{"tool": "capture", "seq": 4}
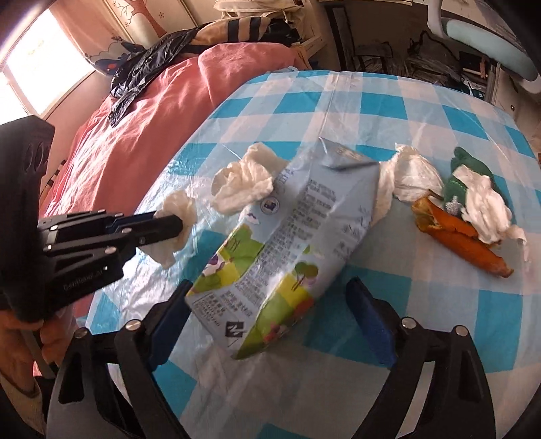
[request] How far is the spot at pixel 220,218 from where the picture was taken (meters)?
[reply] 0.173 m
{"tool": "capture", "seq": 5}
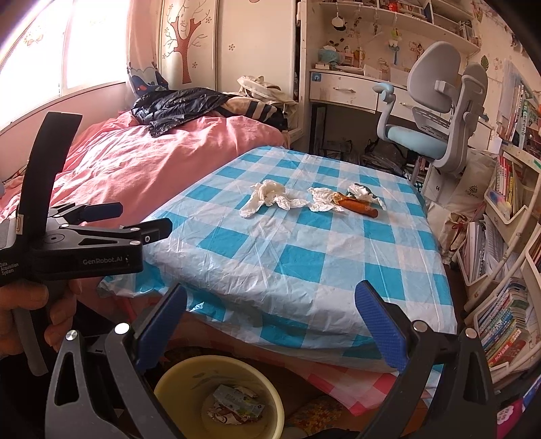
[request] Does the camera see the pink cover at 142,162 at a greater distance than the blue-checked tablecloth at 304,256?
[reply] Yes
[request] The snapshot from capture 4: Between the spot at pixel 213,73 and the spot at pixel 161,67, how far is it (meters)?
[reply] 0.251 m
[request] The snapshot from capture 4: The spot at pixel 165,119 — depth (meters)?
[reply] 0.281 m
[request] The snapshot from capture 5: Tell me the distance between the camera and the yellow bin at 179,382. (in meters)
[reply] 0.279 m
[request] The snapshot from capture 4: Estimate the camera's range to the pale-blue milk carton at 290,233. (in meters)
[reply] 0.103 m
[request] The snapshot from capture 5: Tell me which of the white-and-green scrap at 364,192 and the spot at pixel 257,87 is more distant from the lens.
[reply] The spot at pixel 257,87
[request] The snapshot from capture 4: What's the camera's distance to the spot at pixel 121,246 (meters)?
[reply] 0.104 m
